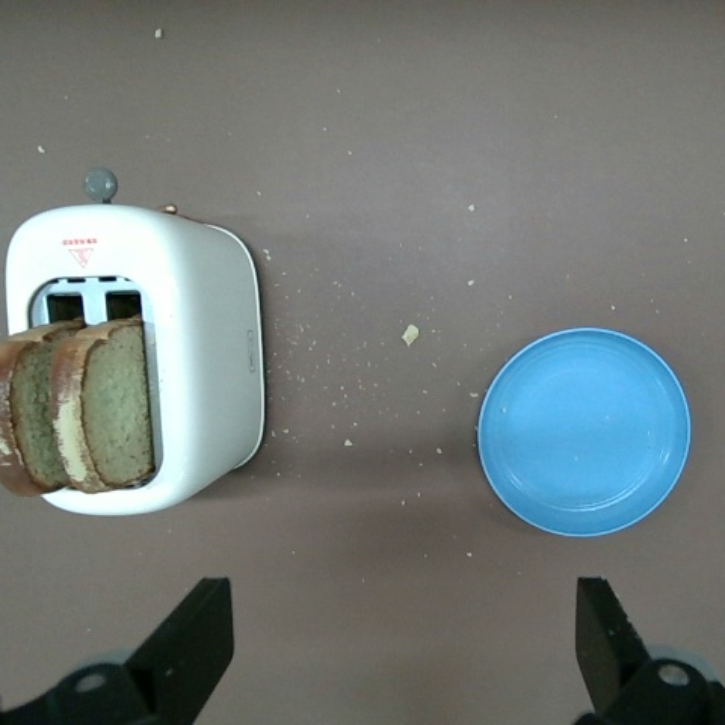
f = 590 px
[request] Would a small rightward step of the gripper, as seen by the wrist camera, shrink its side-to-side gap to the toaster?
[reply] No.
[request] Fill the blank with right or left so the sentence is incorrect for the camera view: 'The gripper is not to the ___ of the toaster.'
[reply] Right.
